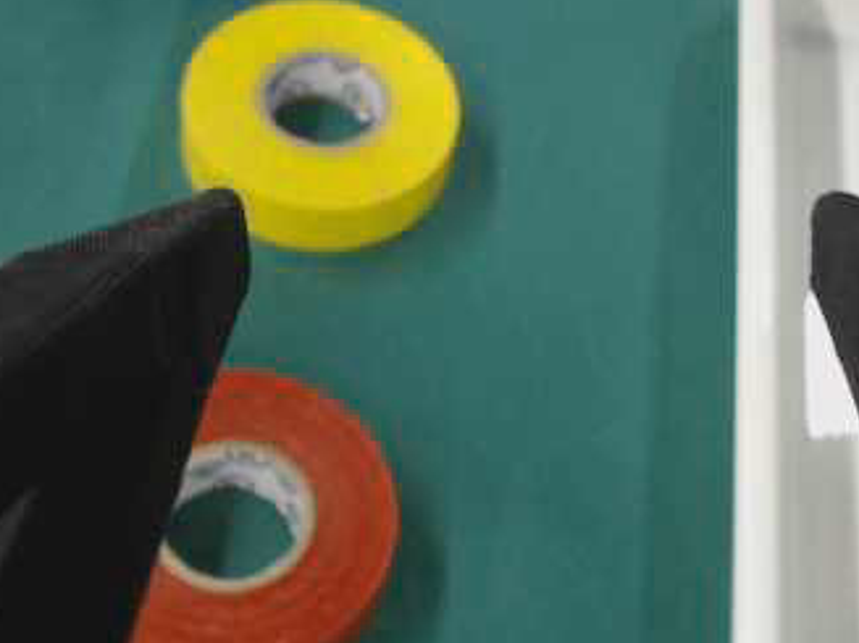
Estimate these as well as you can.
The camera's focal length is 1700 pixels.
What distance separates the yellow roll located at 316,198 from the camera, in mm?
about 439 millimeters
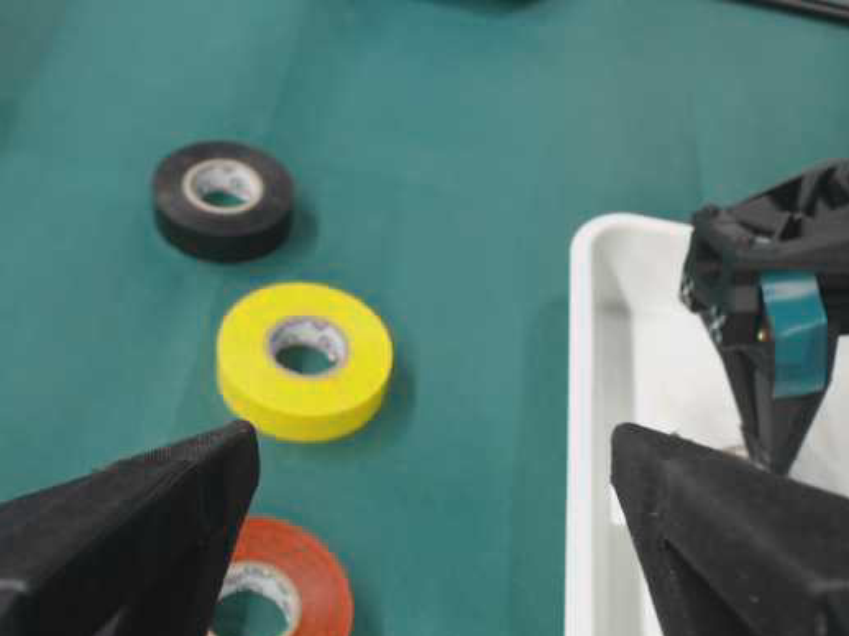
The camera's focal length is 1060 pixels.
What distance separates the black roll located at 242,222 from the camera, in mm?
about 494 millimeters
